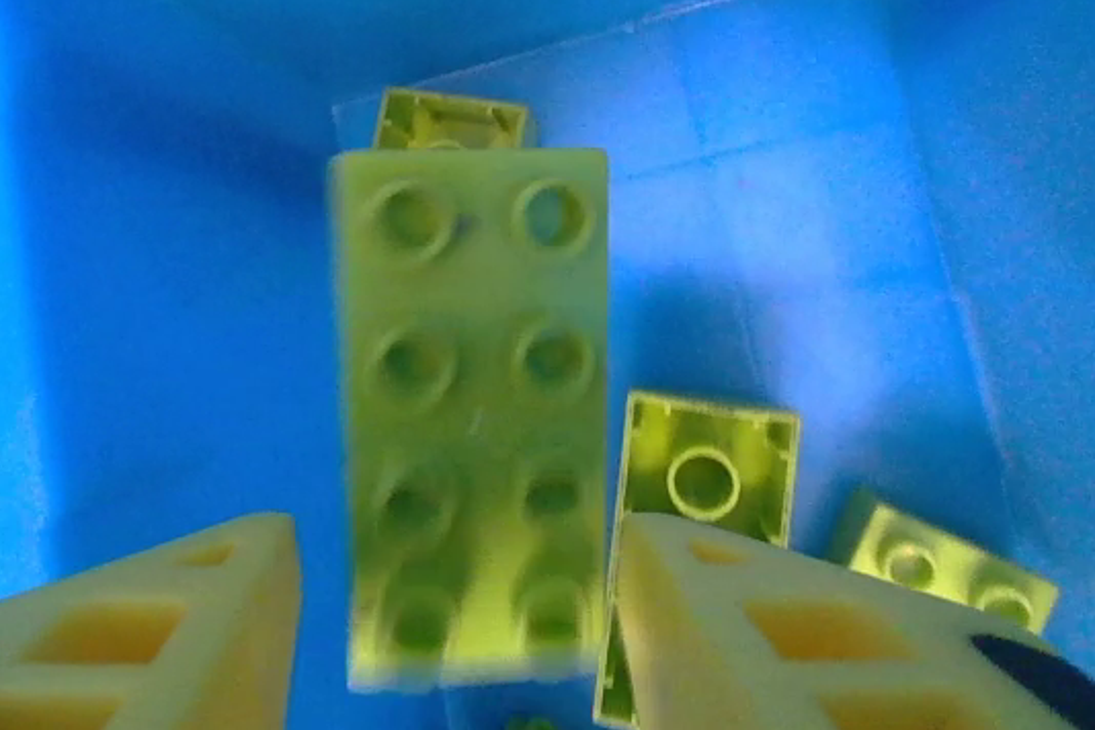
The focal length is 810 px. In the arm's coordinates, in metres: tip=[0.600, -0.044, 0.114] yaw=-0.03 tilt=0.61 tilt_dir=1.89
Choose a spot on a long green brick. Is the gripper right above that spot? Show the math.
Long green brick: at (464, 370)
Going straight down, the gripper lands at: (457, 552)
Offset right in the image: about 0.002 m
Offset up in the image: about 0.021 m
Image right, in the arm's axes = (cos(yaw), sin(yaw)) = (cos(-0.03), sin(-0.03)) = (1.000, -0.030)
Image up, in the arm's axes = (-sin(yaw), cos(yaw)) = (0.030, 1.000)
Move = offset right * image right + offset up * image up = 0.002 * (1.000, -0.030) + 0.021 * (0.030, 1.000) = (0.003, 0.021) m
Target = tip + move = (0.600, -0.044) + (0.003, 0.021) = (0.603, -0.023) m
Length of the move = sqrt(0.003^2 + 0.021^2) = 0.021 m
Lined up (within 0.02 m)? 0.021 >= 0.02, so no
